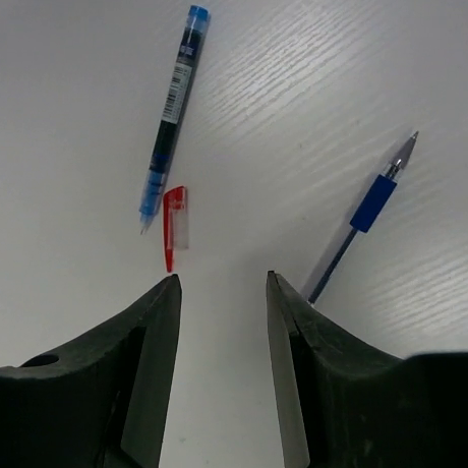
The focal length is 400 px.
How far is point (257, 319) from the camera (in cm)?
23.5
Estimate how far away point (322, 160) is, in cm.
20.9
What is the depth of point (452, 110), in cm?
19.3
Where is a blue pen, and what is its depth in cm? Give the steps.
Pixel: (197, 16)
Endpoints: (141, 232), (201, 7)
Size in pixels = √((201 − 141)² + (232 − 7)²) = 233 px
Actual size ≈ 12.4 cm
Distance from the camera = focal length × actual size ÷ size in pixels = 400 × 12.4 ÷ 233 = 21.3 cm
